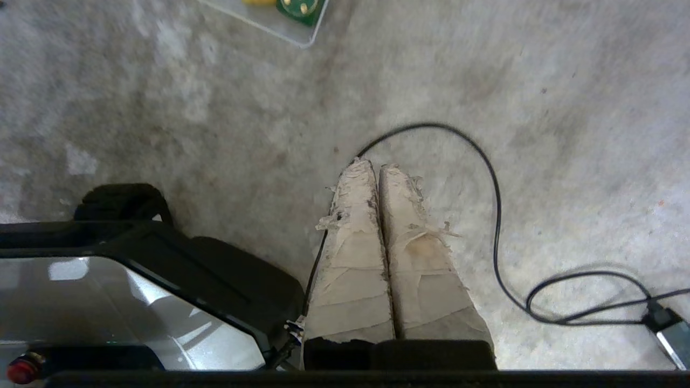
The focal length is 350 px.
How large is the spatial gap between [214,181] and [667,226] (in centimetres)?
70.6

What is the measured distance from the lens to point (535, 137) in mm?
489

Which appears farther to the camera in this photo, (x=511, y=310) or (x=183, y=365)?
(x=511, y=310)

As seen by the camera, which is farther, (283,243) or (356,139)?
(283,243)

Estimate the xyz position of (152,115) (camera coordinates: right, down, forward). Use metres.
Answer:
(-0.280, -0.116, 0.499)

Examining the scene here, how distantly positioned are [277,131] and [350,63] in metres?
0.14

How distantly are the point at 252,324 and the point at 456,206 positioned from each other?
336 millimetres

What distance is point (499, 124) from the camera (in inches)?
19.09

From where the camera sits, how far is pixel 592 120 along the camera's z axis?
0.48 meters

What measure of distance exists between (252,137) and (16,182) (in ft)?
1.27

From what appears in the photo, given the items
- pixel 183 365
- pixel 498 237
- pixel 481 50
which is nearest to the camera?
pixel 183 365

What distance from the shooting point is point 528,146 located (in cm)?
49.3

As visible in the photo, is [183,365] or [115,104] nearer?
[183,365]

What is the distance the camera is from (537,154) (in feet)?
1.63

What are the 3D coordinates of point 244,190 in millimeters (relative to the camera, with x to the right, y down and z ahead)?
(-154, -8, 530)

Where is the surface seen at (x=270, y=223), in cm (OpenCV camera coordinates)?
(-11.7, 4.4, 54.5)

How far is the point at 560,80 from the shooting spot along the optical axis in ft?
1.52

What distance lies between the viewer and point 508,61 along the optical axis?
46.0 centimetres

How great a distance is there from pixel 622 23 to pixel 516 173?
227 mm

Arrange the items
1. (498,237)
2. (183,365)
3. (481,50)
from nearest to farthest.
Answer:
(183,365), (481,50), (498,237)

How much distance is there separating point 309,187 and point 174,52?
0.26 metres

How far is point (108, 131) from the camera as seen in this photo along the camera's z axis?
1.671 ft

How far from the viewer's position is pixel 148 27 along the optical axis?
18.23 inches
